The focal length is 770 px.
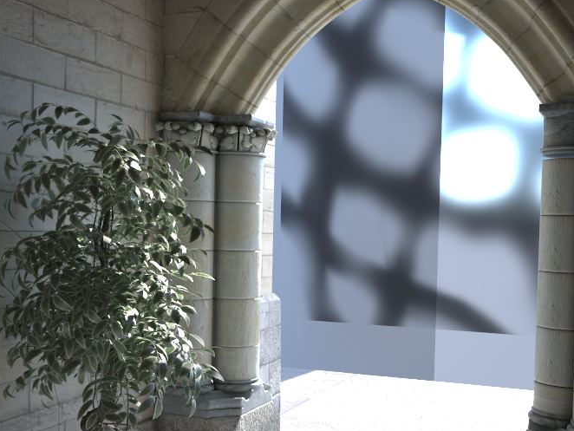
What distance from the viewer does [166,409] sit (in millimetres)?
3574

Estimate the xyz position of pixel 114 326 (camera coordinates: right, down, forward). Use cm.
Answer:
(-51, 33, 230)

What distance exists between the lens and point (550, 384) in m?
3.08

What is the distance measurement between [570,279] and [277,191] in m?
7.18

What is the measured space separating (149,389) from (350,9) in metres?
3.55

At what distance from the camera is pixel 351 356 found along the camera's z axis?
9.64 meters

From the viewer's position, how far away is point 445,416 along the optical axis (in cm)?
492

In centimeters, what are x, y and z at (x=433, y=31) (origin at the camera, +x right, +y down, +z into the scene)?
(96, -119, 505)

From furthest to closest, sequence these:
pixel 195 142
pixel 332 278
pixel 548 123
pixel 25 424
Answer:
pixel 332 278
pixel 195 142
pixel 548 123
pixel 25 424

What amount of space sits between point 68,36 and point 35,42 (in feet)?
0.65

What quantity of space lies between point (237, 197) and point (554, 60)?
152 centimetres

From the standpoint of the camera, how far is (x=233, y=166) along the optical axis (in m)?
3.66

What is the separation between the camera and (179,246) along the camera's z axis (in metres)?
2.50

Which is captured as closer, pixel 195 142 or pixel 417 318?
pixel 195 142

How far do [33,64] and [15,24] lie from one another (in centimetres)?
15

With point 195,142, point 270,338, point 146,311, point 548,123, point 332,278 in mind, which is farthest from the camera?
point 332,278

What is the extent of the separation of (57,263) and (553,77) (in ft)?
6.75

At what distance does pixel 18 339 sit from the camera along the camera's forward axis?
278 centimetres

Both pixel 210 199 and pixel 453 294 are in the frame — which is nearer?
pixel 210 199

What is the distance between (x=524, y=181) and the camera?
4797 mm

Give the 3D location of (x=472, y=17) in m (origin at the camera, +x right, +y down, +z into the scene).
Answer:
(0.79, -0.84, 3.30)

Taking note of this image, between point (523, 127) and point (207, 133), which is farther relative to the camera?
point (523, 127)

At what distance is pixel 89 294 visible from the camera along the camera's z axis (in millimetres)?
2377
